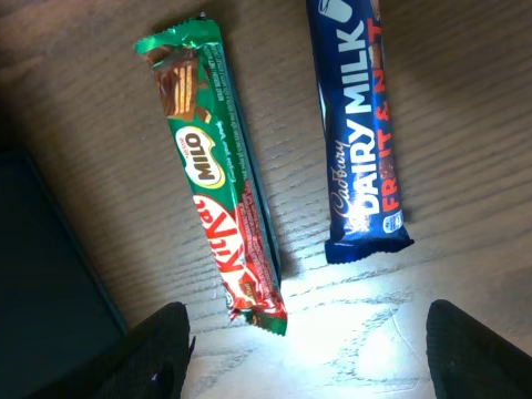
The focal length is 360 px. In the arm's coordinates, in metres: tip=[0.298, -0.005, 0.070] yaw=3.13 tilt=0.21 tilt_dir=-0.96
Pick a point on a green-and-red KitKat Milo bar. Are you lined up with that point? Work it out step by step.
Green-and-red KitKat Milo bar: at (184, 53)
Spot straight below the gripper: (324, 226)
Gap right in the image: about -0.056 m
Gap up in the image: about 0.076 m
Image right, in the arm's axes = (cos(yaw), sin(yaw)) = (cos(3.13), sin(3.13)) = (-1.000, 0.012)
Image up, in the arm's axes = (-sin(yaw), cos(yaw)) = (-0.012, -1.000)
Move = gap right * image right + gap up * image up = -0.056 * (-1.000, 0.012) + 0.076 * (-0.012, -1.000) = (0.055, -0.077) m
Goal = tip + move = (0.298, -0.005) + (0.055, -0.077) = (0.353, -0.082) m
Length of the move = sqrt(0.055^2 + (-0.077)^2) = 0.095 m
Lined up (within 0.02 m)? 0.095 >= 0.02, so no
